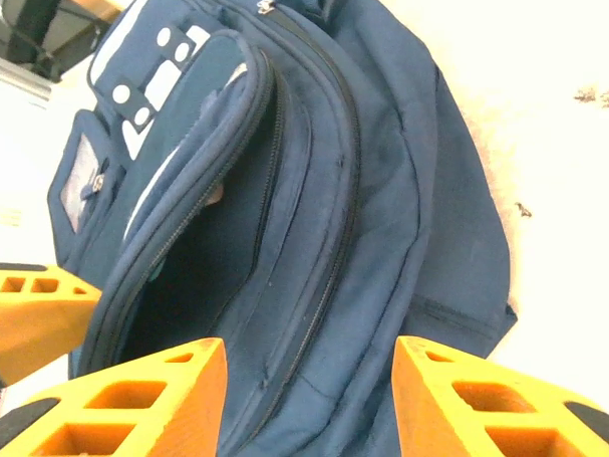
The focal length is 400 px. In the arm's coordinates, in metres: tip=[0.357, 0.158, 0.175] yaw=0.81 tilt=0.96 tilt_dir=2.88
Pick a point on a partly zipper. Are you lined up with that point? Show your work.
Partly zipper: pixel (266, 10)
Where the gripper would land if it went straight down: (475, 352)
Error right in the picture ≈ -0.080 m
Error up in the picture ≈ 0.212 m
Picture right, in the arm's axes = (cos(yaw), sin(yaw)) = (cos(0.81), sin(0.81)) = (0.689, 0.724)
Picture up, in the arm's axes = (-sin(yaw), cos(yaw)) = (-0.724, 0.689)
Move = error right × picture right + error up × picture up = -0.080 × (0.689, 0.724) + 0.212 × (-0.724, 0.689) = (-0.209, 0.088) m
Goal = tip + move = (0.357, 0.158) + (-0.209, 0.088) = (0.148, 0.246) m
Length of the move = √((-0.209)² + 0.088²) = 0.227 m
Lined up (within 0.02 m)? 0.227 ≥ 0.02, so no
